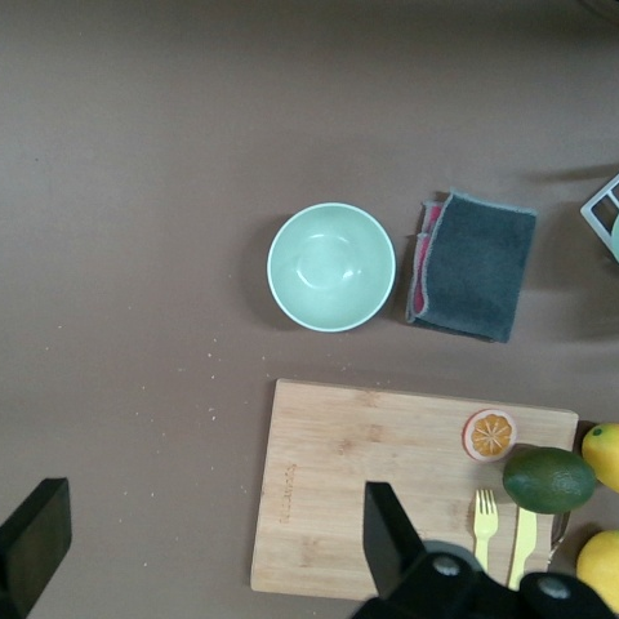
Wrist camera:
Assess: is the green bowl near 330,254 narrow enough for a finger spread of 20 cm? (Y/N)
Y.
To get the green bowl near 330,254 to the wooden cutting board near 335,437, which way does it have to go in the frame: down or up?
Down.
